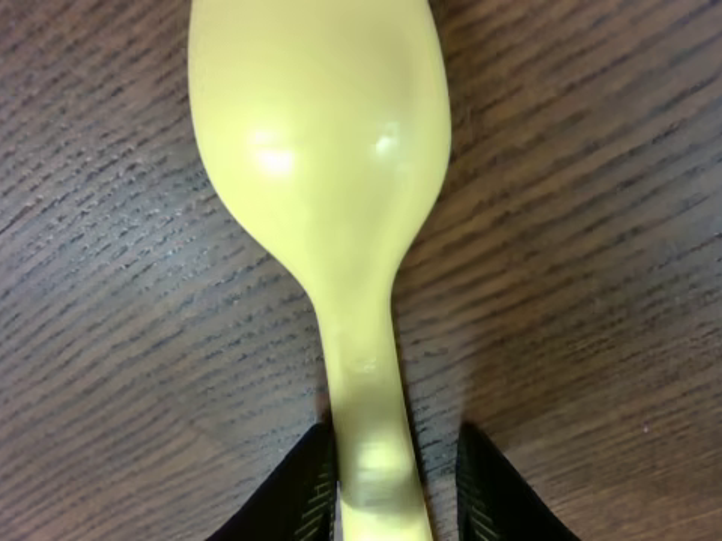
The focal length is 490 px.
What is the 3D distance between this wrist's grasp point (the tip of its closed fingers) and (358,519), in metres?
0.017

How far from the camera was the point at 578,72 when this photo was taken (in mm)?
67

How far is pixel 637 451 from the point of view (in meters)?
0.091

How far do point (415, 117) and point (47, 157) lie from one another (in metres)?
0.060

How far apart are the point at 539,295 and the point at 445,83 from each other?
3.8 centimetres

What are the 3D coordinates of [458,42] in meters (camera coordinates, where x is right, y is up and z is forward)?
(0.014, 0.032, 0.067)

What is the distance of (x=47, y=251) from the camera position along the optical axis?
0.291 ft

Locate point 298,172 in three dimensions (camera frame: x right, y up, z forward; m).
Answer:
(-0.009, 0.014, 0.069)

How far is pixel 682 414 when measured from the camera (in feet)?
0.285

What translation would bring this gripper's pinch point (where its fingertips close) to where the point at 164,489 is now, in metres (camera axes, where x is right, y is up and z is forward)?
(-0.049, -0.013, 0.015)

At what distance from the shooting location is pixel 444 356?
0.088 metres

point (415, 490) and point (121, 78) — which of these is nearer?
point (121, 78)

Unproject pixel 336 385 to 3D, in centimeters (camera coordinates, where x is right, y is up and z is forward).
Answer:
(-0.4, -2.1, 8.8)

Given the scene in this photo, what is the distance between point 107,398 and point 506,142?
0.090 metres

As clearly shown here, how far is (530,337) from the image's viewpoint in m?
0.084

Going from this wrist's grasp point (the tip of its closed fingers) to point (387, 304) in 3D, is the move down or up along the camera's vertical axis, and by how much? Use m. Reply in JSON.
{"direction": "up", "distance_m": 0.029}

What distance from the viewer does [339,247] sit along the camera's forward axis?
2.92 inches

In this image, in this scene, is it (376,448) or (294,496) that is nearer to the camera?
(294,496)

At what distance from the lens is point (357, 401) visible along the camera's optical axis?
0.088 meters

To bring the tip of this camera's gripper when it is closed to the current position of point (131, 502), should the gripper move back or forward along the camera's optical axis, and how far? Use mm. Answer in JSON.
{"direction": "forward", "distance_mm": 18}

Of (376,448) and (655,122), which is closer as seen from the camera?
(655,122)

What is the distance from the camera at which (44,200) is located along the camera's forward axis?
0.279 ft

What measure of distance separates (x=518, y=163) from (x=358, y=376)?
0.044 m
